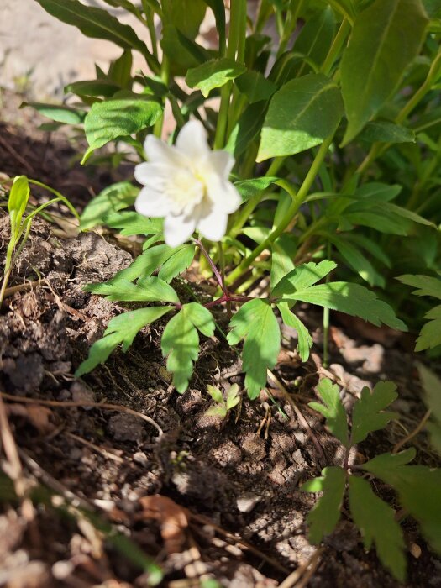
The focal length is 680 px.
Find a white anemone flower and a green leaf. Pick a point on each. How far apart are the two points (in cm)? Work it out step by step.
White anemone flower: at (186, 186), depth ≈ 20.6 cm
Green leaf: at (349, 302), depth ≈ 23.7 cm
Gap across the image ≈ 6.5 cm
Depth gap = 23.7 - 20.6 = 3.1 cm
Distance = √(gap across the image² + depth gap²) = √(6.5² + 3.1²) = 7.2 cm
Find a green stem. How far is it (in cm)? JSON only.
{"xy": [290, 211], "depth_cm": 26.1}
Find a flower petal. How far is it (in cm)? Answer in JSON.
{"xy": [163, 153], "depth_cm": 20.4}
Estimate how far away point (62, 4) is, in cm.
27.2
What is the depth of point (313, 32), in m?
0.279
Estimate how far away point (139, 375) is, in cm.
24.1
